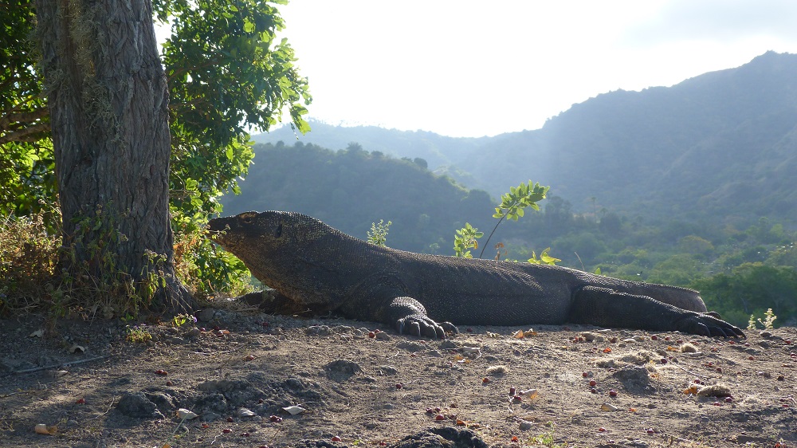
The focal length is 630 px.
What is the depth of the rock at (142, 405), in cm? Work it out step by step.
Edges: (115, 406), (157, 406)
True size ≈ 16.1 cm
Size in the image = 157 - 115 = 42 px
Depth = focal length × true size / size in the image = 630 × 16.1 / 42 = 241.5 cm
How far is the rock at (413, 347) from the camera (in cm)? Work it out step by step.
Edges: (397, 345), (425, 348)
True size ≈ 17.3 cm
Size in the image = √((425 - 397)² + (348 - 345)²) = 28 px
Depth = focal length × true size / size in the image = 630 × 17.3 / 28 = 389.2 cm
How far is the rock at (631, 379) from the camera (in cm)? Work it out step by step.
Edges: (613, 376), (650, 376)
True size ≈ 18.2 cm
Size in the image = 650 - 613 = 37 px
Depth = focal length × true size / size in the image = 630 × 18.2 / 37 = 309.9 cm
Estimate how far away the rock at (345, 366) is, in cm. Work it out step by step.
Edges: (325, 366), (361, 370)
True size ≈ 18.0 cm
Size in the image = √((361 - 325)² + (370 - 366)²) = 36 px
Depth = focal length × true size / size in the image = 630 × 18.0 / 36 = 315.0 cm
